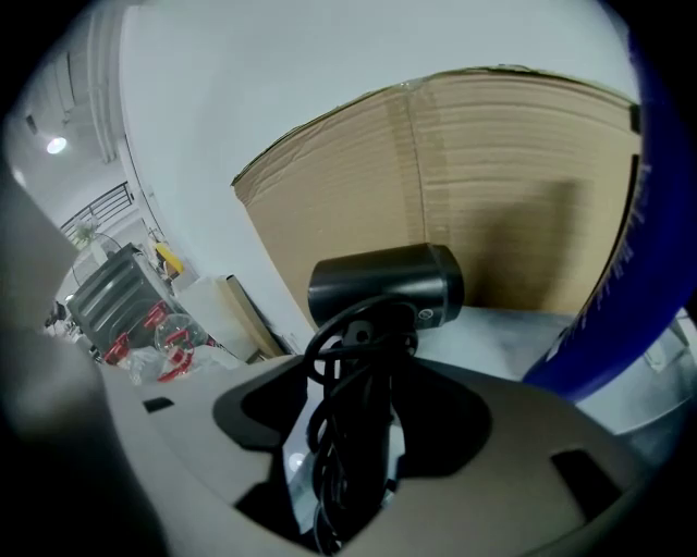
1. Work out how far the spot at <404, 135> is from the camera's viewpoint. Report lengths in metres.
approx. 0.101 metres
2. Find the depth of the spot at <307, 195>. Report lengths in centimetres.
approx. 18.1 centimetres
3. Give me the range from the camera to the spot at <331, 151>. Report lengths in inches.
approx. 5.4 inches
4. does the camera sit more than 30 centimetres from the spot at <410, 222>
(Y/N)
N
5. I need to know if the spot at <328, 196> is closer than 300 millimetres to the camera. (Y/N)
Y
